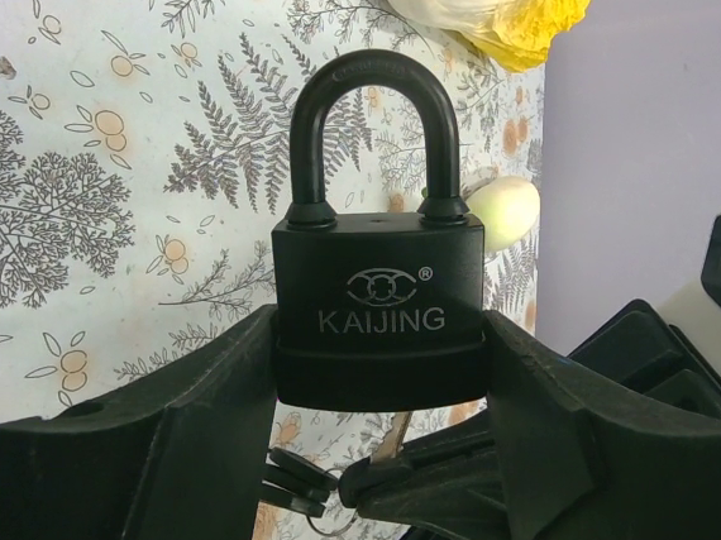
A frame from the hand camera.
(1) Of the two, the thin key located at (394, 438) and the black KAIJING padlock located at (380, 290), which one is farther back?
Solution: thin key
